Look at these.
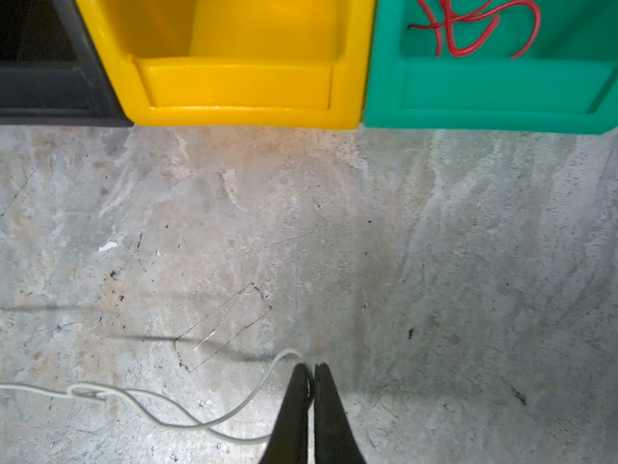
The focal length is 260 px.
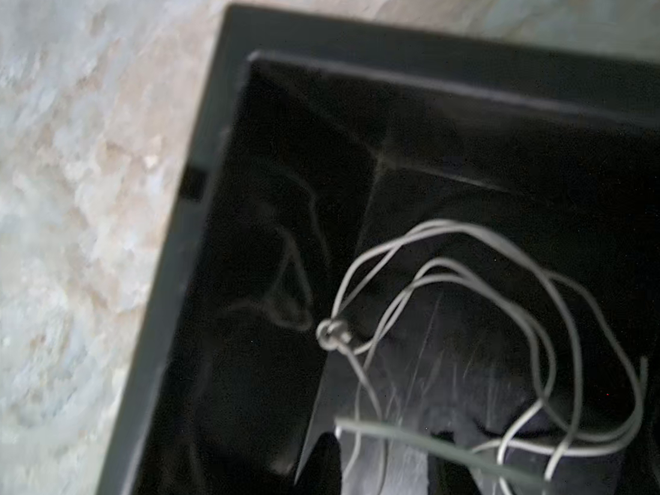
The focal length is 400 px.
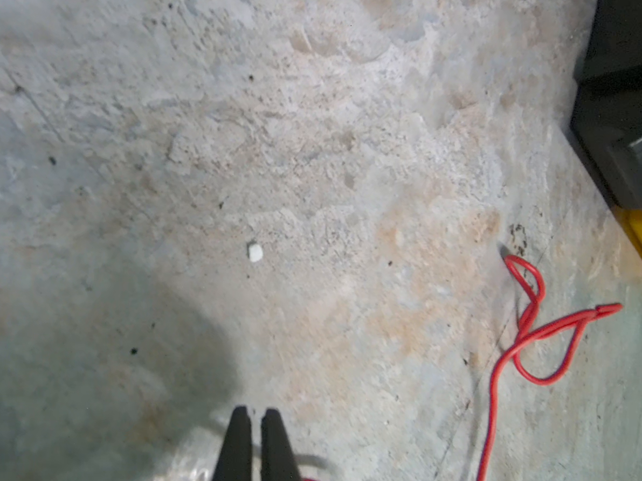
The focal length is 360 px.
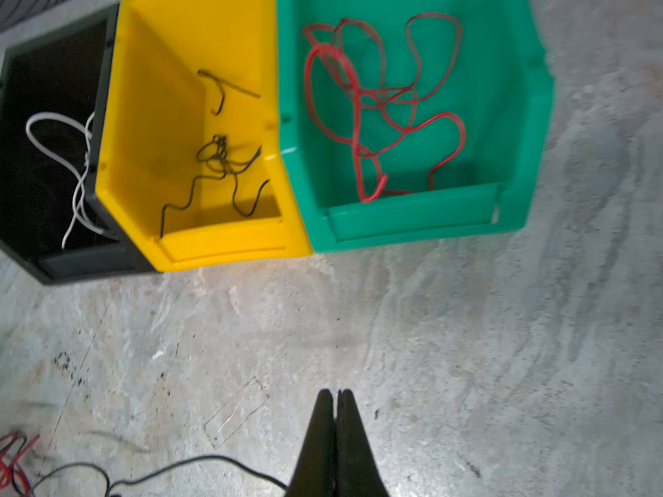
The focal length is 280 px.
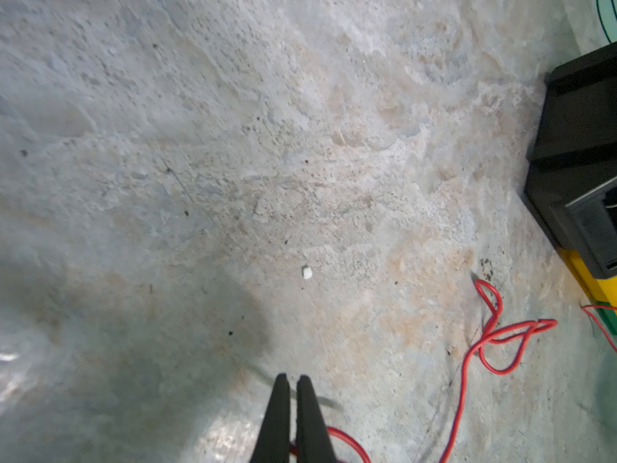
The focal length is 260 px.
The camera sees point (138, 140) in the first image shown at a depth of 16.7 centimeters.
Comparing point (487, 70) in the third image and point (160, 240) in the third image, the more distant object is point (487, 70) in the third image.
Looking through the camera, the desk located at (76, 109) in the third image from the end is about 7.3 centimeters away.
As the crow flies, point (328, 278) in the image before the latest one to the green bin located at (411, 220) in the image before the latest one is 7.6 centimeters.
